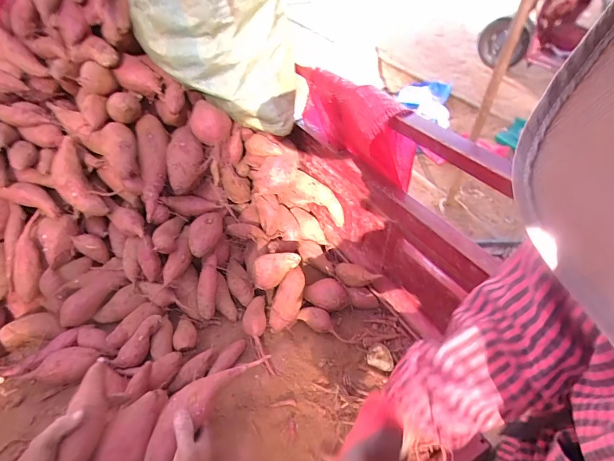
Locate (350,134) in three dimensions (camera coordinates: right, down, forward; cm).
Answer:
(9.2, -20.0, 73.8)

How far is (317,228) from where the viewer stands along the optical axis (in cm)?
98.5

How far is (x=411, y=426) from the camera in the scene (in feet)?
1.280

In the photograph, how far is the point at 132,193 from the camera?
0.832m

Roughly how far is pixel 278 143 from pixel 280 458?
0.683 metres

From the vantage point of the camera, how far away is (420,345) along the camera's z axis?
1.454ft

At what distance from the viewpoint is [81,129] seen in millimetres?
786

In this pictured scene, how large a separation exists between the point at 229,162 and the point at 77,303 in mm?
447

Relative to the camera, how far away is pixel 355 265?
2.817ft

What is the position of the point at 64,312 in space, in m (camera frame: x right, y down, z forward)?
(-0.509, 0.171, 0.743)

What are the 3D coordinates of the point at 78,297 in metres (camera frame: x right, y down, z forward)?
(-0.479, 0.141, 0.744)

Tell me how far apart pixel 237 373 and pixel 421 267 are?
0.392 metres

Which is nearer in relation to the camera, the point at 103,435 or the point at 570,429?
the point at 570,429

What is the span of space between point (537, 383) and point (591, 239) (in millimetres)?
228

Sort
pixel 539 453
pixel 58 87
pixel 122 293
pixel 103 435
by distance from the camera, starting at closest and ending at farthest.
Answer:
pixel 539 453 → pixel 103 435 → pixel 122 293 → pixel 58 87

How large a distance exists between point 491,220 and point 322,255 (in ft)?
5.242

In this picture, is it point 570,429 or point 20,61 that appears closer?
point 570,429

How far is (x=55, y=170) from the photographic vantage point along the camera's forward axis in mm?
765

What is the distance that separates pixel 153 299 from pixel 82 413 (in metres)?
0.299

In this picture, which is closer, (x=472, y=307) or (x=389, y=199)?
(x=472, y=307)

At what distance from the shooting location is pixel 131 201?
0.852m

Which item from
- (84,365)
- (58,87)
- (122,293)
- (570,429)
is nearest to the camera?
(570,429)

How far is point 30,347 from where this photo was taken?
750mm
